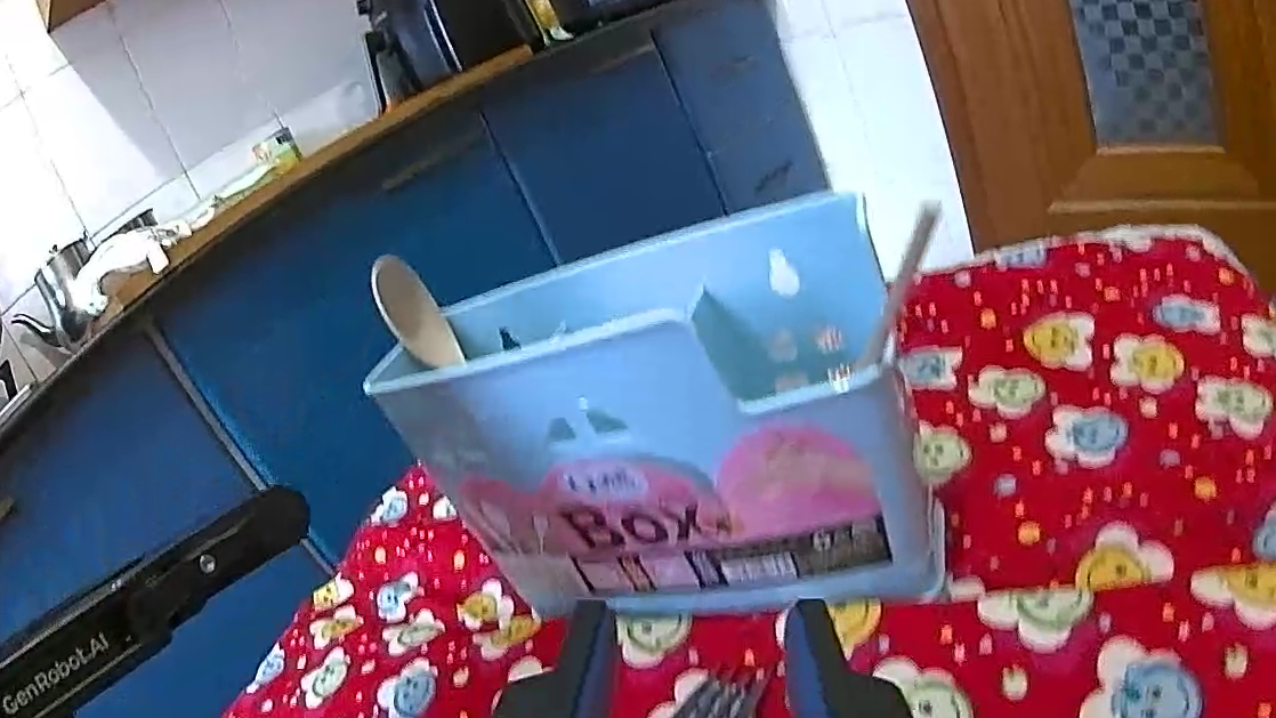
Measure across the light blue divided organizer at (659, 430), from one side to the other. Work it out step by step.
Actual size ≈ 14.0 cm
Opposite edges: (605, 254), (690, 611)
Size in the image = √((690 − 605)² + (611 − 254)²) = 367 px
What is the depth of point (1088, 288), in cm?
34.1
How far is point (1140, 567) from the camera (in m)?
0.213
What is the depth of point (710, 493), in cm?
22.7
